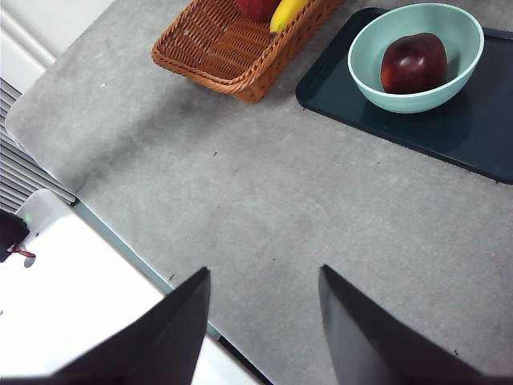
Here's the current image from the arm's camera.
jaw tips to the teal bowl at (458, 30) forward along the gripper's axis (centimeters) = 27.7
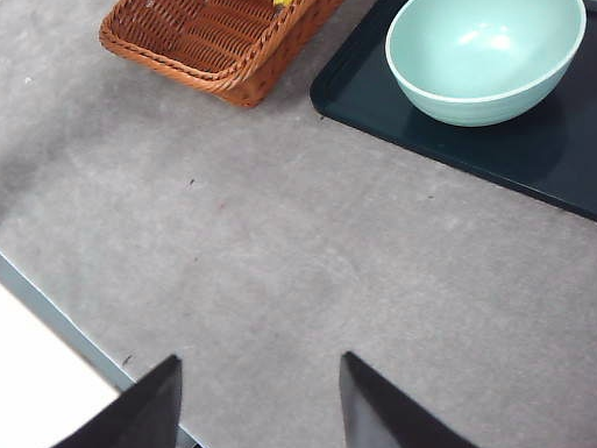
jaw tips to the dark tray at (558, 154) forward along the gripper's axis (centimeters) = 23.8
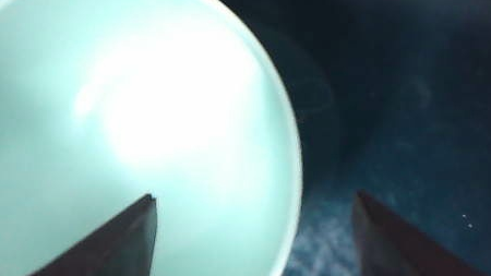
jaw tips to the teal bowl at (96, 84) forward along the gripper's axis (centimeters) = 7.4
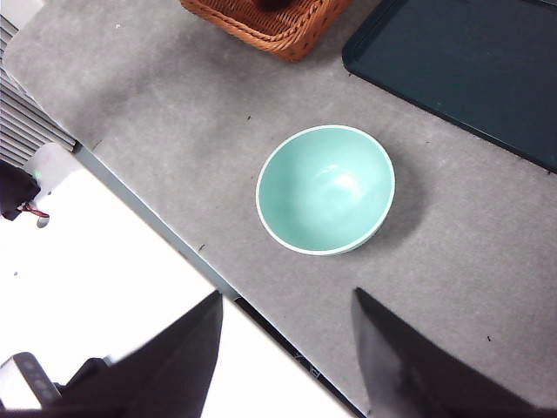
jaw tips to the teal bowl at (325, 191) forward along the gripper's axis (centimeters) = 26.0
